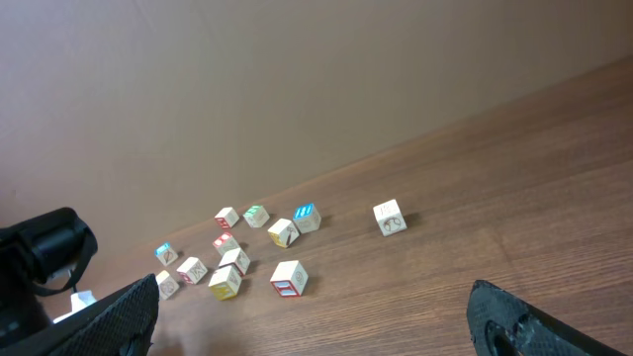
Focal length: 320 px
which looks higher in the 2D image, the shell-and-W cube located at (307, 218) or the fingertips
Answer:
The shell-and-W cube located at (307, 218).
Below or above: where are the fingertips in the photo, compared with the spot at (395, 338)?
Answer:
Above.
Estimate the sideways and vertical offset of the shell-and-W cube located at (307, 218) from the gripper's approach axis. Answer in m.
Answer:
Left: 0.012 metres, then down: 0.180 metres.
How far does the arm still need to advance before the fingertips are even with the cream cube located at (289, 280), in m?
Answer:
About 0.211 metres.
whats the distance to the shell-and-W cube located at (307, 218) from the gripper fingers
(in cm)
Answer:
About 38.0 centimetres.
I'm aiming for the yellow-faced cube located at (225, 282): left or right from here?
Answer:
Left.
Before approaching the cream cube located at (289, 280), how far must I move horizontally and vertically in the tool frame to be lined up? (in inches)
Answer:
Left: 1.1 inches, then down: 7.4 inches.
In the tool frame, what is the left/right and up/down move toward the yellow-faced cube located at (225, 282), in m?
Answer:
Left: 0.119 metres, then down: 0.231 metres.
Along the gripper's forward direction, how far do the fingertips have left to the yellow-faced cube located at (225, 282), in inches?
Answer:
About 10.0 inches.
